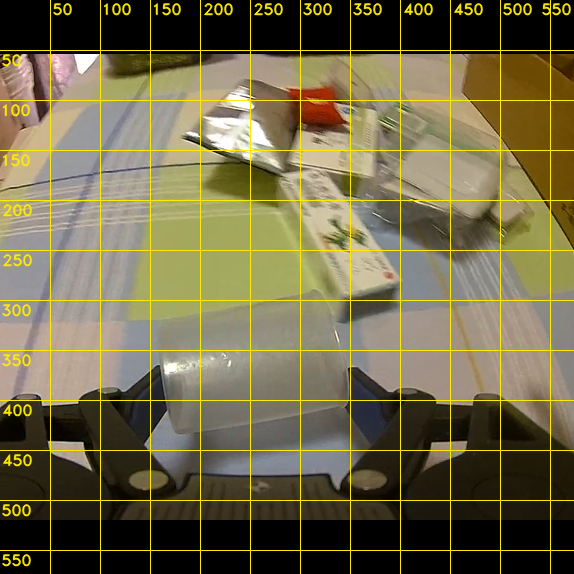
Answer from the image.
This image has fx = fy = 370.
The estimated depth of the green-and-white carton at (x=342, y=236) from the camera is two hundred thirty-six millimetres.
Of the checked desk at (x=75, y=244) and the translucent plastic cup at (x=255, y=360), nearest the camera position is the translucent plastic cup.
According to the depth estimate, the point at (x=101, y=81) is four hundred fifty-nine millimetres from the camera.
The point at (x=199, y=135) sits two hundred sixty-six millimetres from the camera.
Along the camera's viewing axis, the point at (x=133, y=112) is three hundred ninety millimetres out.
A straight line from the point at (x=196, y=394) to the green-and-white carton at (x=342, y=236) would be one hundred forty-eight millimetres long.
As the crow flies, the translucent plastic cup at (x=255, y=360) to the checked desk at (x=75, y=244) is two hundred ten millimetres.
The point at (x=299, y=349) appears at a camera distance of one hundred thirty-three millimetres.
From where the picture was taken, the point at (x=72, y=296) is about two hundred thirty millimetres away.
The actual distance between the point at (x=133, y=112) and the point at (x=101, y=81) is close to one hundred fifty-nine millimetres.
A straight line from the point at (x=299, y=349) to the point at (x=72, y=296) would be one hundred eighty-two millimetres long.
